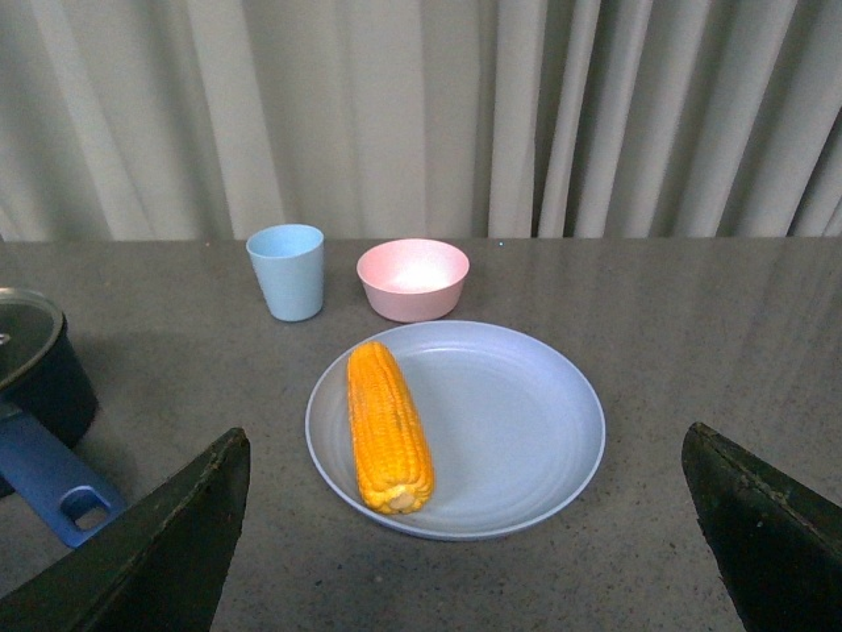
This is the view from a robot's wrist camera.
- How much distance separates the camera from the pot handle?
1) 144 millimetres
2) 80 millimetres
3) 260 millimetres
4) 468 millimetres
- 3) 260 millimetres
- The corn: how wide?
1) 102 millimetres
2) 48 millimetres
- 2) 48 millimetres
